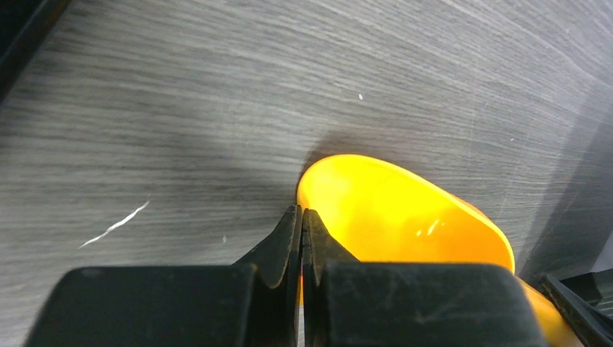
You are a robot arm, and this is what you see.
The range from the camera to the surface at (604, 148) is 0.35 m.
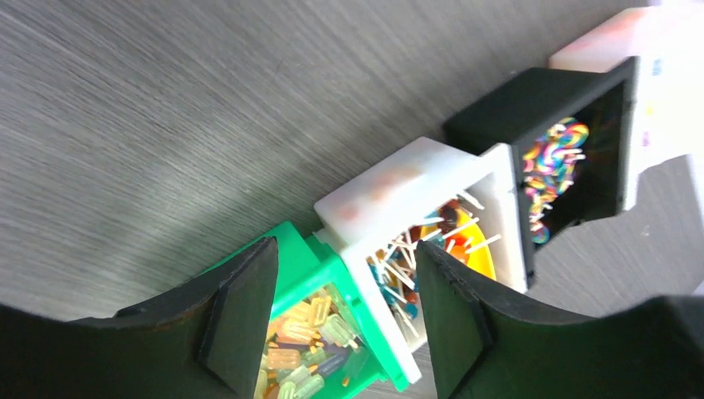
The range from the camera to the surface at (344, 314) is 0.24 m.
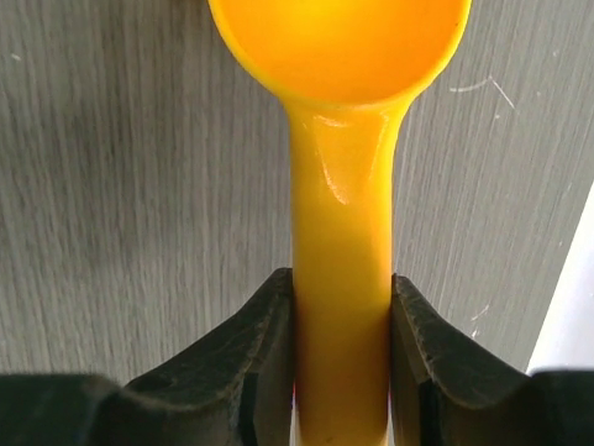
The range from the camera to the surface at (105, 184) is 0.15 m.
